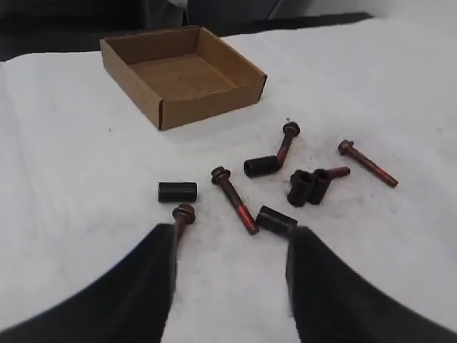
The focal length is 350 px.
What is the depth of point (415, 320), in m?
0.068
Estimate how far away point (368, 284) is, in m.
0.083
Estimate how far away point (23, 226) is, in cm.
27.3
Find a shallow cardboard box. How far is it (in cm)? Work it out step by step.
Location: (208, 103)
Opposite edges: (120, 85), (256, 66)
Span in pixels = sqrt((256 - 120)^2 + (85 - 66)^2) = 137 px
Actual span: about 17.4 cm
Distance from the camera = focal length * actual span / span in pixels = 350 * 17.4 / 137 = 44.5 cm
